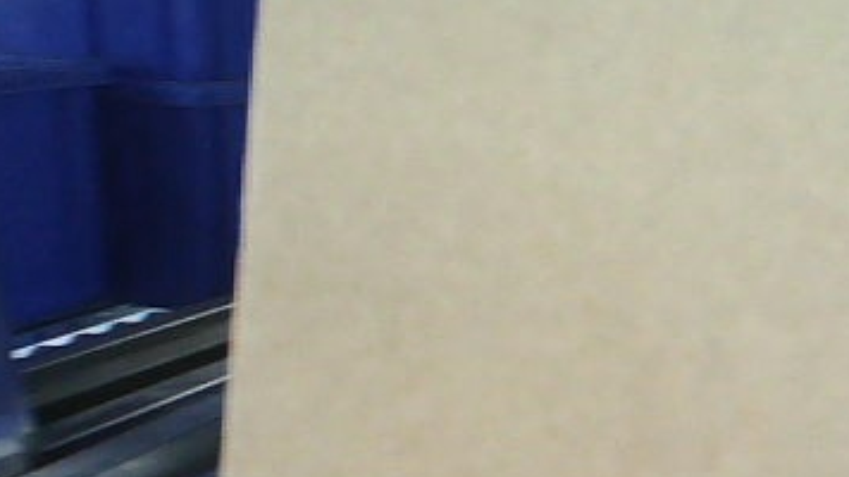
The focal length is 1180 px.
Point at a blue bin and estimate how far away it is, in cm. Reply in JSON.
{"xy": [25, 108], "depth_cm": 72.5}
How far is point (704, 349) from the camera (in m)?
0.083
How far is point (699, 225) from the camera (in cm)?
8.3
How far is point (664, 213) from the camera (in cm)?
8.3
